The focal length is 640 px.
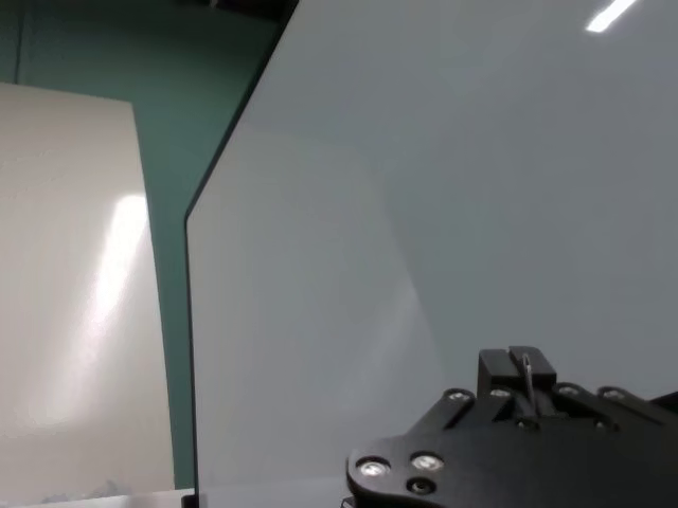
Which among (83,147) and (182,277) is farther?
(182,277)

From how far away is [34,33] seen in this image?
1902 mm

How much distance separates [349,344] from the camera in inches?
18.17

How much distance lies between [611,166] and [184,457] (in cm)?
147.8

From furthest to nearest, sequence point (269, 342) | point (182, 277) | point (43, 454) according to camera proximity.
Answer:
1. point (182, 277)
2. point (43, 454)
3. point (269, 342)

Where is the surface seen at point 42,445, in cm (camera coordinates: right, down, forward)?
(-53.3, 31.8, 112.7)

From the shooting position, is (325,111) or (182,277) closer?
(325,111)

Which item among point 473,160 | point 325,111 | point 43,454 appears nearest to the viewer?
point 473,160

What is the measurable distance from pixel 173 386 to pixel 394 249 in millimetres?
1420

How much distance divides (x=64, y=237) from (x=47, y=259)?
0.07 meters

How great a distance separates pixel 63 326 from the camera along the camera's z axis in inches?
50.67

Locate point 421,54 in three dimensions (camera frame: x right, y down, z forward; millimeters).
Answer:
(46, -132, 409)

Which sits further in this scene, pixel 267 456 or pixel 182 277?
pixel 182 277

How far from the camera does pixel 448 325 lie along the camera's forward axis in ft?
1.18

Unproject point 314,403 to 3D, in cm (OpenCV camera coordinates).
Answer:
(-2.7, 11.1, 50.6)

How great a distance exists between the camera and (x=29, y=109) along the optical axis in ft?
5.44

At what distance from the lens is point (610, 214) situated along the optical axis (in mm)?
269

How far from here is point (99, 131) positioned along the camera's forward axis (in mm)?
1707

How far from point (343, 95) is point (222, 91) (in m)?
1.76

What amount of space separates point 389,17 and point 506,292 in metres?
0.23

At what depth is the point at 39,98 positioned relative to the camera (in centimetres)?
169.9

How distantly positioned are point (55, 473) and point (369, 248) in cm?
91.6

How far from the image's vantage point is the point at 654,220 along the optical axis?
0.25m
